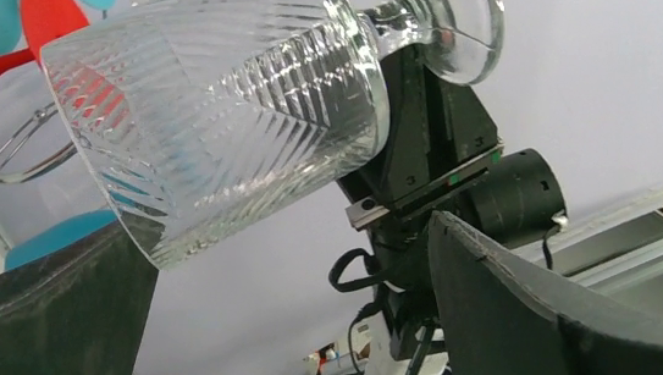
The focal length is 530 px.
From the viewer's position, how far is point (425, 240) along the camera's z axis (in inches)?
11.97

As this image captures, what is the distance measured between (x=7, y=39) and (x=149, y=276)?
1.116ft

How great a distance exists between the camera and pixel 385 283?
0.363 metres

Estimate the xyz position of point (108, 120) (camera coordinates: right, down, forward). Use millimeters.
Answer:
(-49, -15, 113)

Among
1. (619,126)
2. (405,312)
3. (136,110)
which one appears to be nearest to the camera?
(136,110)

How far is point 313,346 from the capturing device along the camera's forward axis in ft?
2.733

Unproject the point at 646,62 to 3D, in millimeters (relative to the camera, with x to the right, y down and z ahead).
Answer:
(443, -176, 745)

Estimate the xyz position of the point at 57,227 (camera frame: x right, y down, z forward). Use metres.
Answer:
(-0.227, 0.033, 0.431)

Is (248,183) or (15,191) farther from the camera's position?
(15,191)

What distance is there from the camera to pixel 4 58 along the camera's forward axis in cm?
30.6

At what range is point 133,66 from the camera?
0.386 ft

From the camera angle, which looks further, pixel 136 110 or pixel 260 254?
pixel 260 254

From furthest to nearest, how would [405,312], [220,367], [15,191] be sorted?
[220,367] → [15,191] → [405,312]

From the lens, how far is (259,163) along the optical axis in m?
0.128

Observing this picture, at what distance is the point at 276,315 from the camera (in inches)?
31.78

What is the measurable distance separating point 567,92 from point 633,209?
0.232 meters

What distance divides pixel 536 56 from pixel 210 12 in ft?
2.265

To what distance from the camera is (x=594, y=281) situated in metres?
0.741

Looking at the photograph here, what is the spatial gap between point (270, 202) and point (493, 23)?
0.084m

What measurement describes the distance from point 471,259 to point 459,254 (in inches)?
0.39

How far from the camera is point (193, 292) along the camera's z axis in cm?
77.8

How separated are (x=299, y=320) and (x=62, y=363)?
0.743 m

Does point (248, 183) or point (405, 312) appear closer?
point (248, 183)
